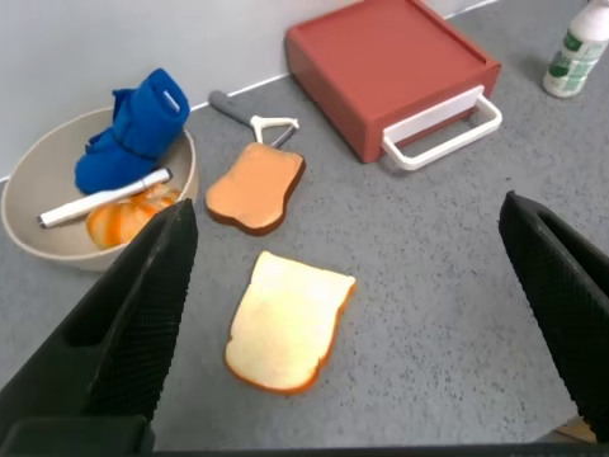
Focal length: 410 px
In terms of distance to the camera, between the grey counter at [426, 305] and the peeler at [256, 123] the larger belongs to the peeler.
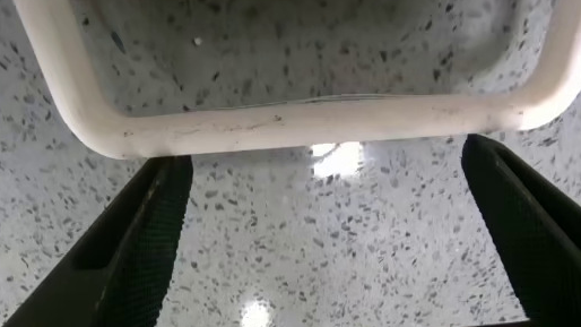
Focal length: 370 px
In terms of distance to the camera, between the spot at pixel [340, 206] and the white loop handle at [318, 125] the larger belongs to the spot at pixel [340, 206].
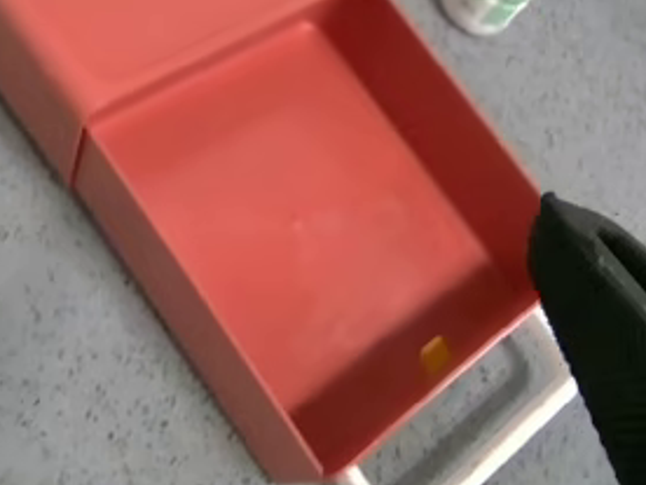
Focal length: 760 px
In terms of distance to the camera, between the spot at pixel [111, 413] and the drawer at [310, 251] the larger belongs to the drawer at [310, 251].
